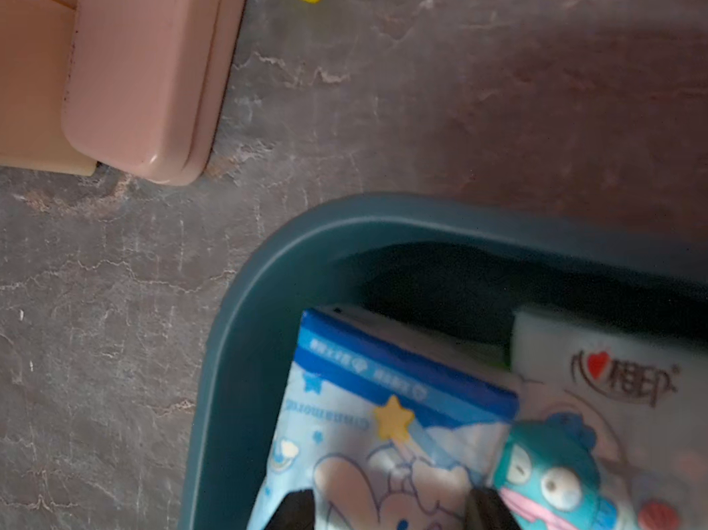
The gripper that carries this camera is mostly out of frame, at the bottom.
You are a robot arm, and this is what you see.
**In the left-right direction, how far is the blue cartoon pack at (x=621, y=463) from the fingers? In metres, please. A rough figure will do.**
0.05 m to the right

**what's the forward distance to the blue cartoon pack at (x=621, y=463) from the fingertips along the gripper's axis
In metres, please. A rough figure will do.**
roughly 0.01 m

